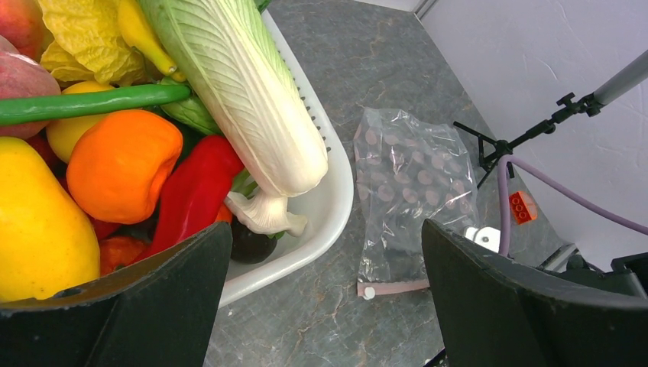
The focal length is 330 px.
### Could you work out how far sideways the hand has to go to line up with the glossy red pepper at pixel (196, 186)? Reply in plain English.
About 10.2 cm to the left, I think.

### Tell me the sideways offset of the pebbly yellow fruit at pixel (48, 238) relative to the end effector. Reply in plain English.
Roughly 16.4 cm to the left.

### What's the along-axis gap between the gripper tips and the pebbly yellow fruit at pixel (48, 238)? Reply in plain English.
Looks like 1.9 cm.

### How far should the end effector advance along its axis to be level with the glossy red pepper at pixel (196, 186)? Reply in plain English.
Roughly 8.3 cm.

